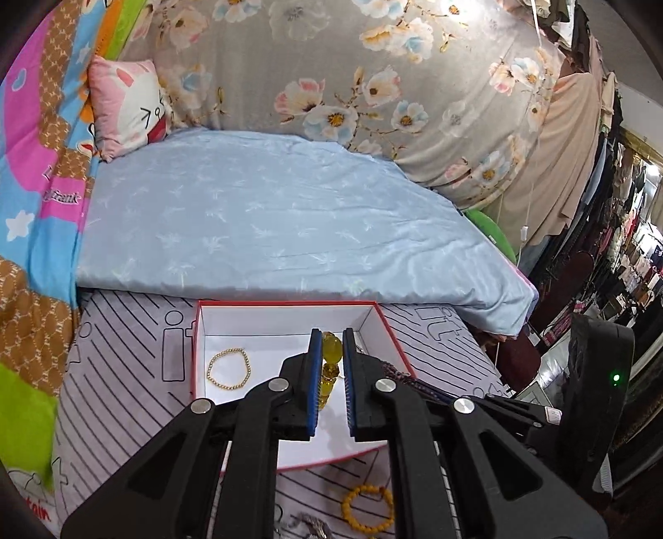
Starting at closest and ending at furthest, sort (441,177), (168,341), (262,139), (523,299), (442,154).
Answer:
(168,341)
(523,299)
(262,139)
(442,154)
(441,177)

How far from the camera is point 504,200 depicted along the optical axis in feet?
3.50

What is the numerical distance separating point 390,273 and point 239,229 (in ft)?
0.93

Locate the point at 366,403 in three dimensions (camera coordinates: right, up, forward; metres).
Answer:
(0.011, -0.042, 0.072)

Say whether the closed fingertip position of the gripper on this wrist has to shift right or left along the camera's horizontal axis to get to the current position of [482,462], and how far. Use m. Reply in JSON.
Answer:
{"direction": "right", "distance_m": 0.036}

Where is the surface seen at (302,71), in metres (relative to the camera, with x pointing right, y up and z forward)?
(-0.106, 0.727, 0.727)

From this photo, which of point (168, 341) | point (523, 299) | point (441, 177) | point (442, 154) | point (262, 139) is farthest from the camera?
point (441, 177)

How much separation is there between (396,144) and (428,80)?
0.35 m

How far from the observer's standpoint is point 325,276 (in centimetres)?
39.6

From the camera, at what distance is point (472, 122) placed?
0.89 metres

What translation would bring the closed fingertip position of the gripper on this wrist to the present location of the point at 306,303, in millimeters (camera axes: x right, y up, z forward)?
(-30, -6, 173)

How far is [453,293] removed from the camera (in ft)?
1.60

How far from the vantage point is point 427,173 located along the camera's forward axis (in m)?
1.10

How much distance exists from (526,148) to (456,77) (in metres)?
0.49

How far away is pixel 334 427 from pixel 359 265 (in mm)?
273

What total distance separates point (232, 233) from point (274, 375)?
0.803 ft

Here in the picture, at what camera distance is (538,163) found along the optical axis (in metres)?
0.88

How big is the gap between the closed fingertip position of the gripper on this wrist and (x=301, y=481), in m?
0.19

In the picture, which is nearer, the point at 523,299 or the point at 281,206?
the point at 281,206

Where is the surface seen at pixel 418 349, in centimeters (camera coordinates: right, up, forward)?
(13.8, -12.8, 37.5)

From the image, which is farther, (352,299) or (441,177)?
(441,177)

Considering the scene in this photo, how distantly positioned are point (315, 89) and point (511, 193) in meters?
1.06

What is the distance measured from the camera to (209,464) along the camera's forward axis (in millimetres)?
48

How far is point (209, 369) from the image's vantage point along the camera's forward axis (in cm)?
25.3

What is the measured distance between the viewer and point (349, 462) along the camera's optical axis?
21.6cm

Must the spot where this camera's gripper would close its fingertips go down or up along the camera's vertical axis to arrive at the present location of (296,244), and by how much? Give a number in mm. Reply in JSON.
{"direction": "up", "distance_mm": 77}

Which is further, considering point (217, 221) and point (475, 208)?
point (475, 208)
